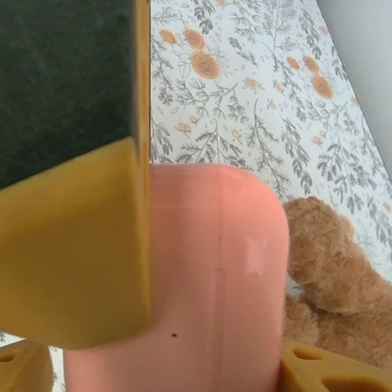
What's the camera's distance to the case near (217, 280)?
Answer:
Roughly 6.6 centimeters from the viewpoint.
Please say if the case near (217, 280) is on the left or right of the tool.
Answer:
Confirmed: right.
